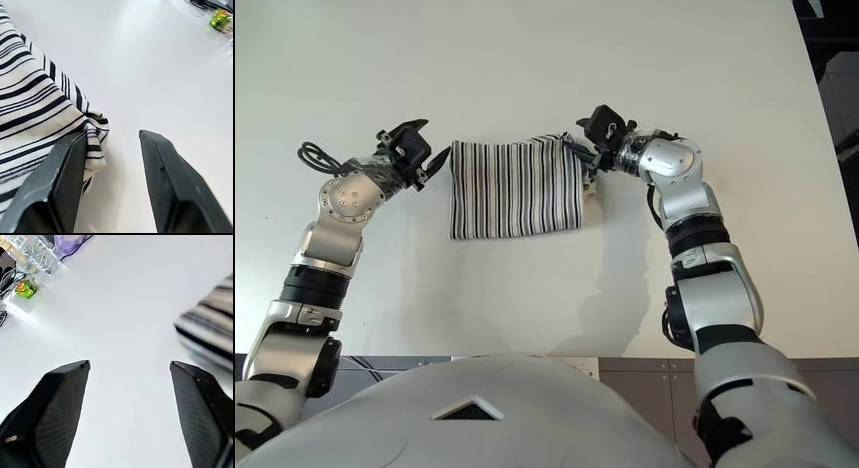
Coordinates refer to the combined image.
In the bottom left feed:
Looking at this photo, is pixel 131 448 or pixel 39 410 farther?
pixel 131 448

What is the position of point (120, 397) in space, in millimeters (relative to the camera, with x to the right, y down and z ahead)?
(3, 42, 149)

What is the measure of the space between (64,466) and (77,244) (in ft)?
2.070

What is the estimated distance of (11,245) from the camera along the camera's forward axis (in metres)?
0.546

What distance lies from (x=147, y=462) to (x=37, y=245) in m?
0.614

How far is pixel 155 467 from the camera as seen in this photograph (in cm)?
10.1

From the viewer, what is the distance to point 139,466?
0.109m

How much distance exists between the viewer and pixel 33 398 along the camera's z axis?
2.49 inches

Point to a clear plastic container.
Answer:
[26,246]

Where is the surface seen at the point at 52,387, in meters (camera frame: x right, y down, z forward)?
(-0.025, 0.014, 0.067)

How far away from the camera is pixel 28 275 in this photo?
2.058 feet

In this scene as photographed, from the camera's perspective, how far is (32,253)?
1.736 feet

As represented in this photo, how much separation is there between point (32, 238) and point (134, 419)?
58.6cm

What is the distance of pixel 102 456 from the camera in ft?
0.427

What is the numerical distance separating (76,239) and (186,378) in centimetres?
61.6

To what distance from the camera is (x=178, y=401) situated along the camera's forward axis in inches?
3.41

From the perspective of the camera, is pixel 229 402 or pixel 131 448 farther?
pixel 131 448
